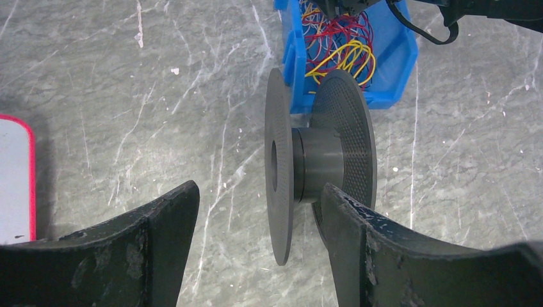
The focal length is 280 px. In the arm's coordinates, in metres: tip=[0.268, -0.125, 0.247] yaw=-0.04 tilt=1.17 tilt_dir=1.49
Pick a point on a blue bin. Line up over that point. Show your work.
Blue bin: pixel (394, 44)
Going straight down, the gripper lands at: (245, 216)
Error right in the picture ≈ 0.185 m
Error up in the picture ≈ 0.221 m
Picture right, in the arm's axes = (cos(yaw), sin(yaw)) = (cos(-0.04), sin(-0.04)) = (0.999, -0.040)
Picture up, in the arm's axes = (-sin(yaw), cos(yaw)) = (0.040, 0.999)
Move = error right * picture right + error up * picture up = 0.185 * (0.999, -0.040) + 0.221 * (0.040, 0.999) = (0.194, 0.213) m
New position = tip + move = (0.268, -0.125) + (0.194, 0.213) = (0.462, 0.088) m
Length of the move = sqrt(0.194^2 + 0.213^2) = 0.288 m
Lined up already (within 0.02 m)? 0.288 >= 0.02, so no
